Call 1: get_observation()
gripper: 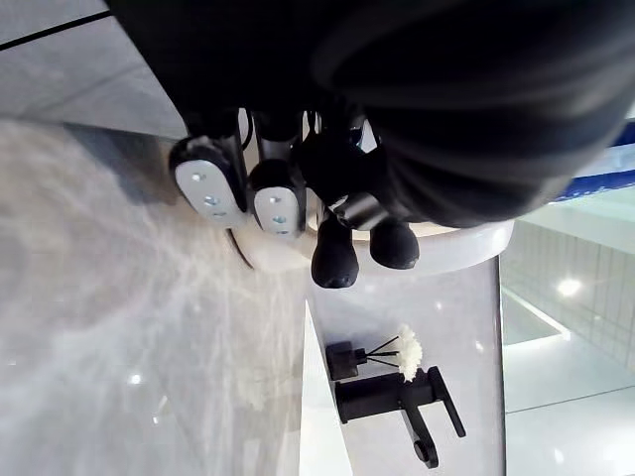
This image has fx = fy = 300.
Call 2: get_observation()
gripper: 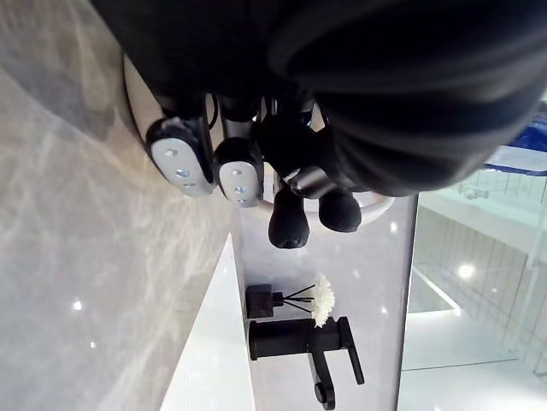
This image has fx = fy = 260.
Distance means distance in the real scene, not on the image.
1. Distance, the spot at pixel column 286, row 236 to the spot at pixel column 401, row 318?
~20.7 in
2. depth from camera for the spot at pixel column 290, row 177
~4.0 in
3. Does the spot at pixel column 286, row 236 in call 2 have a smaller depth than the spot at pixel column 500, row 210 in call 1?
no
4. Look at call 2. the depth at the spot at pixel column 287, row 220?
~4.8 in
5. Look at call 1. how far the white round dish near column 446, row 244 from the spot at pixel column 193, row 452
~5.7 in
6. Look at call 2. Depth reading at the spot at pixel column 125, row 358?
~3.9 in
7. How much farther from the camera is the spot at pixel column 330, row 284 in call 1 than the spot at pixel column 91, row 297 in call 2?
1.4 in
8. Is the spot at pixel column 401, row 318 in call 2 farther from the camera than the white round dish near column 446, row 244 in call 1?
yes
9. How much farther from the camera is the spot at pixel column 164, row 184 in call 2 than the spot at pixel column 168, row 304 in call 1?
2.1 in
